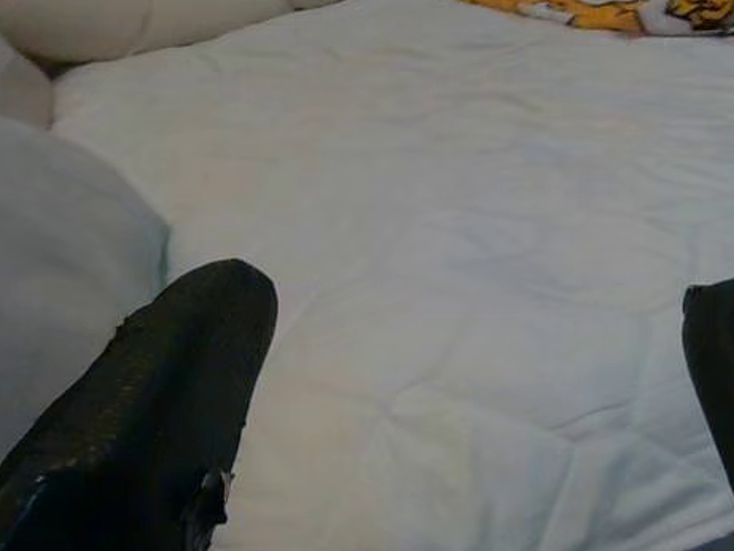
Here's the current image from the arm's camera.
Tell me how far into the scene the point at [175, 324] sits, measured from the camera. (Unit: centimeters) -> roughly 8.0 cm
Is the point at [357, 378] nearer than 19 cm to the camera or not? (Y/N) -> N
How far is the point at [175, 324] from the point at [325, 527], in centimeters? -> roughly 30.8 cm
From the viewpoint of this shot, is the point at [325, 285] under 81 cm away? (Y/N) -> Y
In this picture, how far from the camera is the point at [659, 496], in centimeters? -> roughly 38.1 cm
